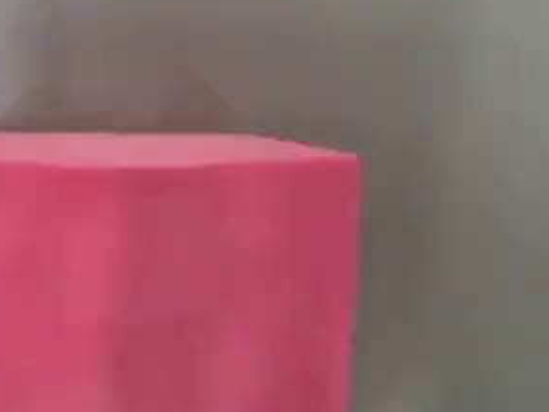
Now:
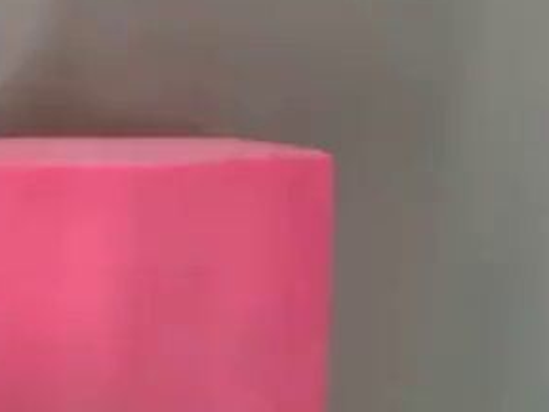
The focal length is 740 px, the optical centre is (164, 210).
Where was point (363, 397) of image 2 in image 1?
out of view
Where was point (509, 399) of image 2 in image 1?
out of view
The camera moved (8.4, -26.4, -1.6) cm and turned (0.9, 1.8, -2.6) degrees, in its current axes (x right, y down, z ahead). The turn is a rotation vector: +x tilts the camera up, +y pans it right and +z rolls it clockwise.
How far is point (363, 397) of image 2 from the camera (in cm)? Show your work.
Match in image 1: out of view, so can't triangulate
Depth ≈ 18.3 cm
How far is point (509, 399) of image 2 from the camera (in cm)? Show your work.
Match in image 1: out of view, so can't triangulate
Depth ≈ 19.2 cm
